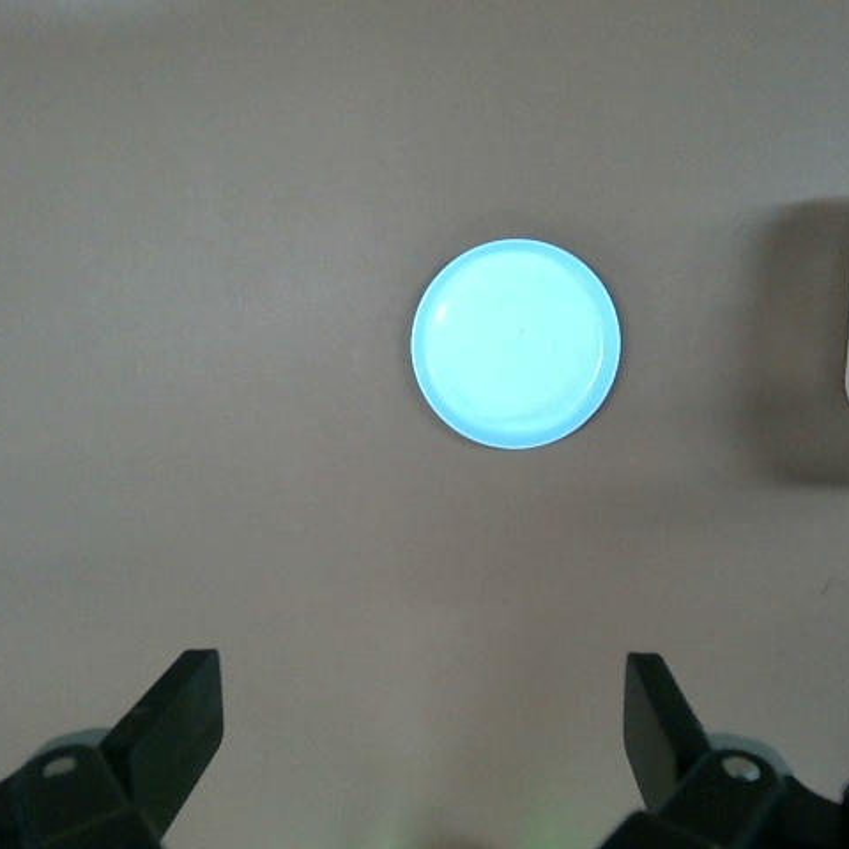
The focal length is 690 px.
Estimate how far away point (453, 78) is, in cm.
59.8
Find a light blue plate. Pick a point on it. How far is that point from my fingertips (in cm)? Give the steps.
Where the fingertips would meet: at (422, 691), depth ≈ 16.4 cm
Light blue plate: at (517, 331), depth ≈ 62.0 cm
Forward = object depth - fingertip depth = 62.0 - 16.4 = 45.6 cm
Right of the fingertips ≈ 5.7 cm
Down from the fingertips ≈ -15.3 cm
Total distance = sqrt(forward^2 + right^2 + down^2) = sqrt(45.6^2 + 5.7^2 + (-15.3)^2) = 48.4 cm
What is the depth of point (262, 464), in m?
0.66
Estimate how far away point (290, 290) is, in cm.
63.1
